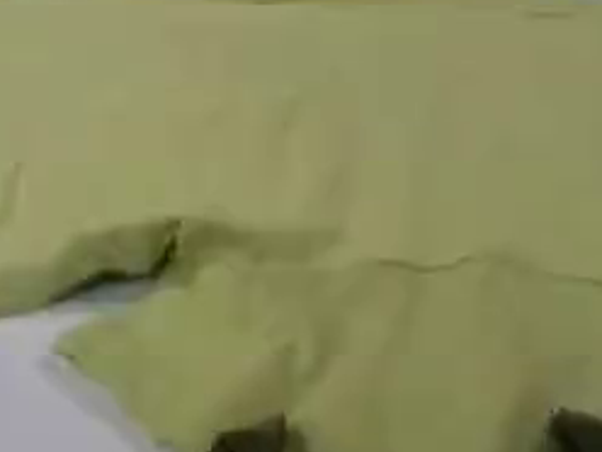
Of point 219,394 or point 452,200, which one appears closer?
point 219,394

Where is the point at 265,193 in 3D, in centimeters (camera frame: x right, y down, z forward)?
(-1.4, -1.4, 35.0)

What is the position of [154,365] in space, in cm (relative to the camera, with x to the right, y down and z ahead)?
(-4.6, 4.5, 26.4)

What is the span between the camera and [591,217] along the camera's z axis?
1.034 ft

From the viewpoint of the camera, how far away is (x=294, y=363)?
0.835ft

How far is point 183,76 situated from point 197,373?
25.7 centimetres

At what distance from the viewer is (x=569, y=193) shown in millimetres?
331

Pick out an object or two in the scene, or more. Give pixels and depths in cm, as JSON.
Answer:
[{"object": "lime t-shirt", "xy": [328, 176], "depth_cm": 35.8}]

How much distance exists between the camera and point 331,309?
276 millimetres

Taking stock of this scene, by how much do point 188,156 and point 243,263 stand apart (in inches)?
3.81

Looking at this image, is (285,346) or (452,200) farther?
(452,200)

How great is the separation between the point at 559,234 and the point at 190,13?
13.78 inches

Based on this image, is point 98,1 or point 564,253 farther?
point 98,1

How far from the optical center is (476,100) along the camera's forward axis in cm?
41.8

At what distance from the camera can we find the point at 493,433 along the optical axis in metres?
0.218

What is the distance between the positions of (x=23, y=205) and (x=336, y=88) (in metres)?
0.174

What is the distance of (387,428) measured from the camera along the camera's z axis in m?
0.225

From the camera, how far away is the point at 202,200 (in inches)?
13.78
